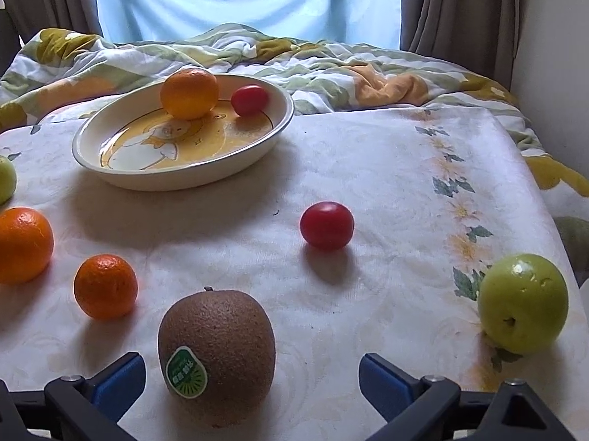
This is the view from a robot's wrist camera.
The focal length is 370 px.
Tell me the distance from the viewpoint to the small red tomato @ (325, 223). -> about 8.4 inches
Planning a pinch grasp on the small red tomato @ (325, 223): how wide is it? -> about 1.3 inches
